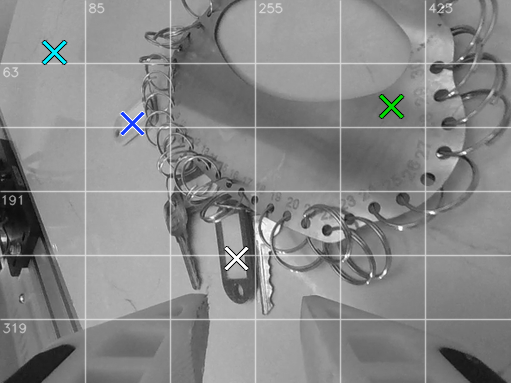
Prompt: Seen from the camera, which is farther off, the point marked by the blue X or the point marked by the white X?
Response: the point marked by the blue X

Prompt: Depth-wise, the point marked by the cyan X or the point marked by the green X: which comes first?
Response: the point marked by the green X

